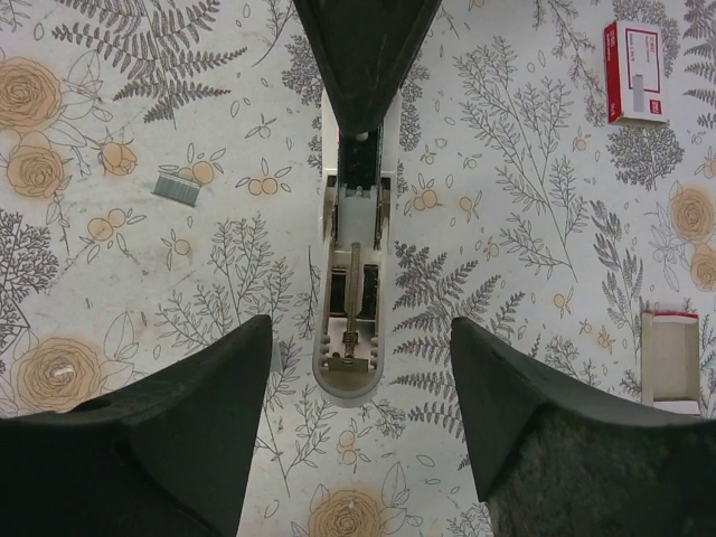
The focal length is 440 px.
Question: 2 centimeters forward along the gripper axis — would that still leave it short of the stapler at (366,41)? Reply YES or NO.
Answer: YES

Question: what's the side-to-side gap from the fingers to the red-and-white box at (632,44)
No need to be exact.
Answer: 18 centimeters right

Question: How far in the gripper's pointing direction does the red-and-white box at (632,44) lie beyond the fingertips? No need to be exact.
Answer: 23 centimeters

